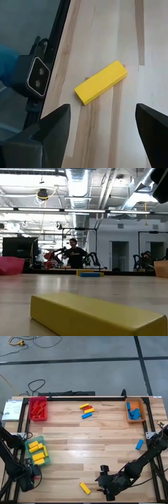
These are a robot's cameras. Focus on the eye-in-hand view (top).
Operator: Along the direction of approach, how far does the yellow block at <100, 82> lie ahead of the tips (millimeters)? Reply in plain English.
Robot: Along the gripper's pointing direction, the yellow block at <100, 82> lies ahead of the fingertips by 99 mm.
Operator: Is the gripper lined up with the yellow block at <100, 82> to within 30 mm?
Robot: yes
